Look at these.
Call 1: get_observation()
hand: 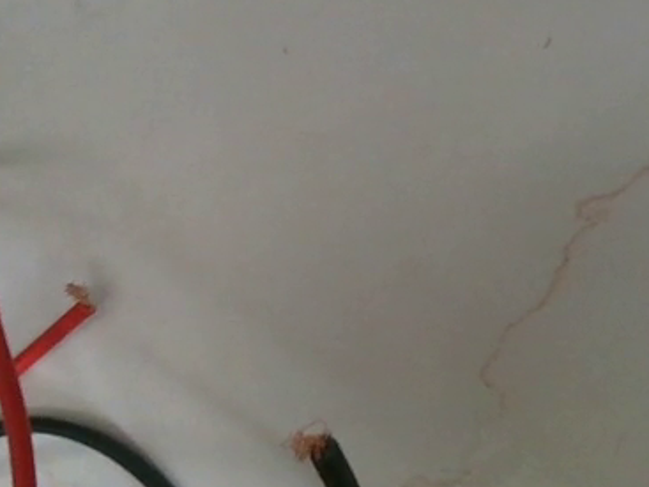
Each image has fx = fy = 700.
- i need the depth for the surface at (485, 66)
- ~0.101 m
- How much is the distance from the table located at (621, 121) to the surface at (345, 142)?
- ~0.040 m
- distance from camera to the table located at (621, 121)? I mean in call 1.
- ~0.096 m
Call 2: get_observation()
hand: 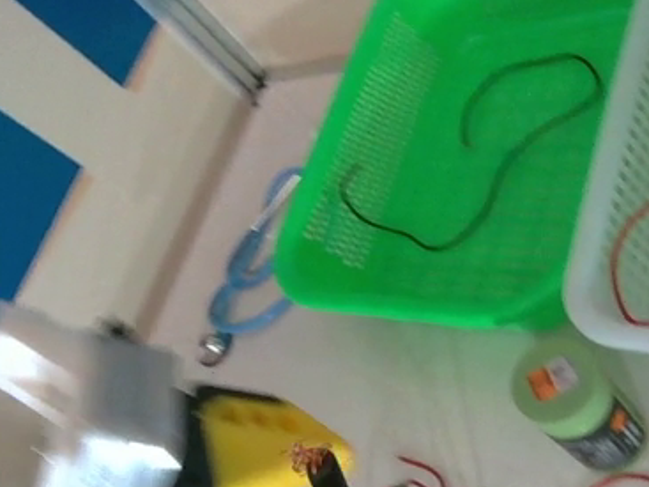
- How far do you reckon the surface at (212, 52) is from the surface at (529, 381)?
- ~0.683 m
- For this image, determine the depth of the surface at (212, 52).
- ~0.922 m
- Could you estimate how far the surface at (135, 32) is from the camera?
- ~0.857 m
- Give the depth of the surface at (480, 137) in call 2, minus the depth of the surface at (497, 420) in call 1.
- 0.531 m
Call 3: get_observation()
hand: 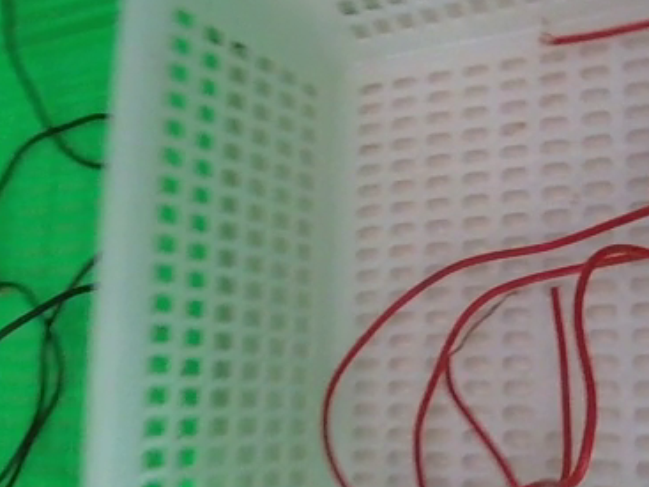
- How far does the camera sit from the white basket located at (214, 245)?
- ~0.259 m
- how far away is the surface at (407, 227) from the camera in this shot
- ~0.293 m
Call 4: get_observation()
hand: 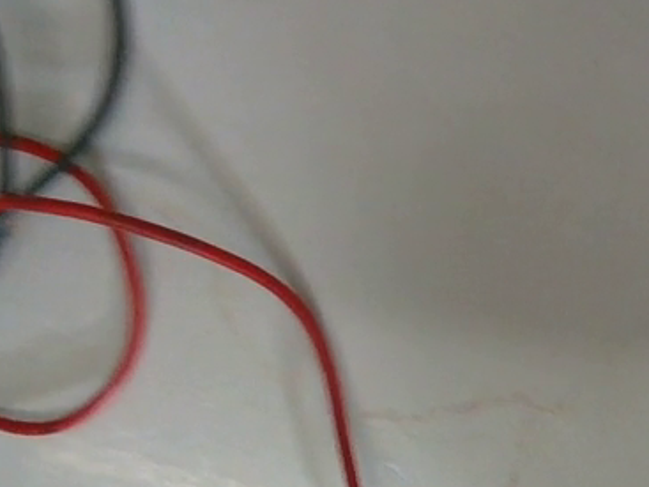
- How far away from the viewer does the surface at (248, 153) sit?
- ~0.152 m
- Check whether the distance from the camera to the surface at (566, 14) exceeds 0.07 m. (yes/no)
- yes
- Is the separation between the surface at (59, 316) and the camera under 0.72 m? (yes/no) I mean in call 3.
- yes
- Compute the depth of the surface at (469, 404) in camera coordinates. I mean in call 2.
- ~0.507 m
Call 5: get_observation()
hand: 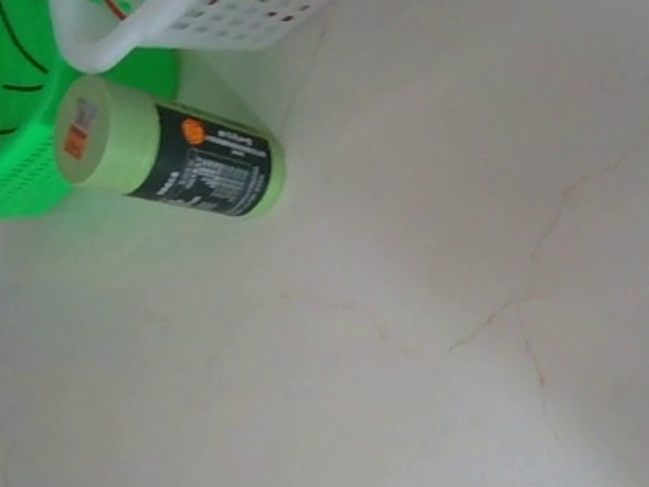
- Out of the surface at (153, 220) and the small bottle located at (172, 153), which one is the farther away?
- the surface at (153, 220)
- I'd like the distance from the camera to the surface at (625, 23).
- ~0.271 m
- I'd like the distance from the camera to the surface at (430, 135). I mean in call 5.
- ~0.323 m
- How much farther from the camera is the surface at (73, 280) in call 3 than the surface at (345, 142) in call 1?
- 0.263 m
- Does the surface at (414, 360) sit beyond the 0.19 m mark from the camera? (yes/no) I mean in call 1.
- no
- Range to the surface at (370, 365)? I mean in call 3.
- ~0.286 m
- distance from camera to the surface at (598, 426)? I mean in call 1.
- ~0.098 m
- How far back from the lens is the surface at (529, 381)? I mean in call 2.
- ~0.374 m
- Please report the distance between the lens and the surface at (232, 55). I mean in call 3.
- ~0.275 m
